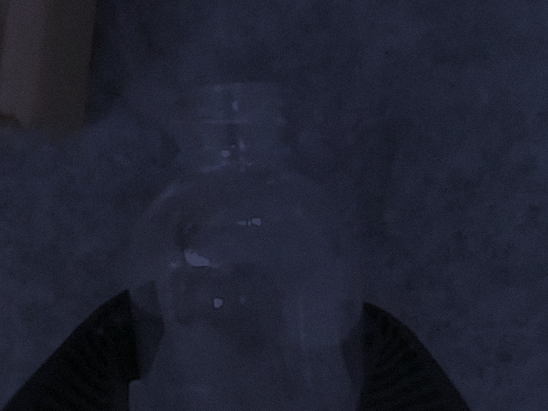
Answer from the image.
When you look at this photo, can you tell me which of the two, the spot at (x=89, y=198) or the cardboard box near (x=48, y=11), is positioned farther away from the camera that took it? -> The spot at (x=89, y=198)
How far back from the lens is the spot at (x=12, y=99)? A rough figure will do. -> 8 cm
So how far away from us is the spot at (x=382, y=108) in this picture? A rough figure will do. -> 14 cm
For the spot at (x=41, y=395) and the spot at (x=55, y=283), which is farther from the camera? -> The spot at (x=55, y=283)
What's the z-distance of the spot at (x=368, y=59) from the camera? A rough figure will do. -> 14 cm
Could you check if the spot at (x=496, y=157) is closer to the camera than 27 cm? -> Yes
